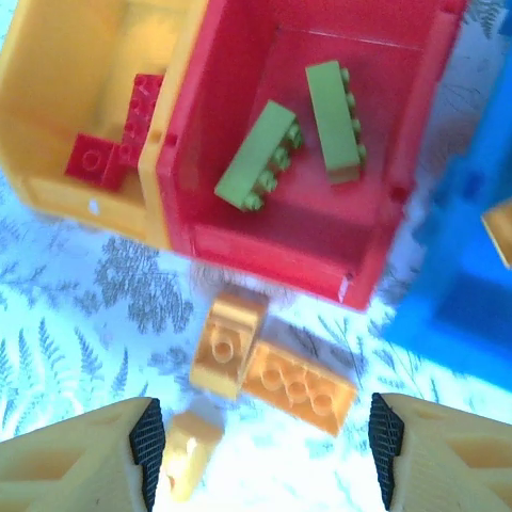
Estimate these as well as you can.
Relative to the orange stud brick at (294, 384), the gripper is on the left.
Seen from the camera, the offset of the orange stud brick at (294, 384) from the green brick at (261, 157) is 0.019 meters right, 0.132 meters down and 0.001 meters back.
